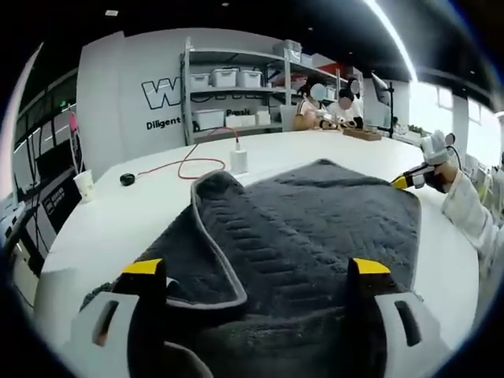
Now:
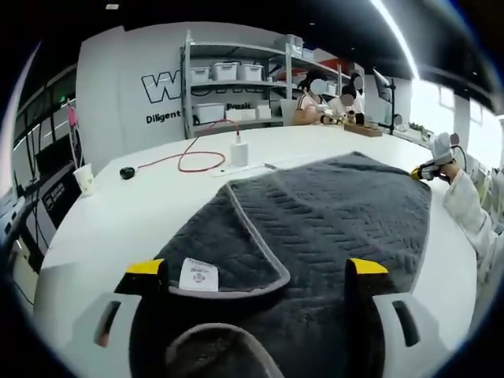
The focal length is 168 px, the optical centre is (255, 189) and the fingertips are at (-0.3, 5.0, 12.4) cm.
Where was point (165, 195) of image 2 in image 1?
[165, 203]
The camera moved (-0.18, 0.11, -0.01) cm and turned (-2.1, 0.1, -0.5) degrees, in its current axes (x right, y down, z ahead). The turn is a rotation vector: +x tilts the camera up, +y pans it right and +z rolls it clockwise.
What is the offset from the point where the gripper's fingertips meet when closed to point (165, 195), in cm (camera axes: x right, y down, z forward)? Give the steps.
Match in image 1: (165, 203)
Lens distortion: too large to triangulate
Depth ≈ 30.0 cm
Right of the camera ≈ -18.0 cm
Down from the camera ≈ 1.3 cm
From the fingertips = (right, down, depth) − fingertips = (-18.0, 1.3, 30.0) − (-0.3, 5.0, 12.4) = (-17.7, -3.7, 17.6) cm
Between the fingers? no
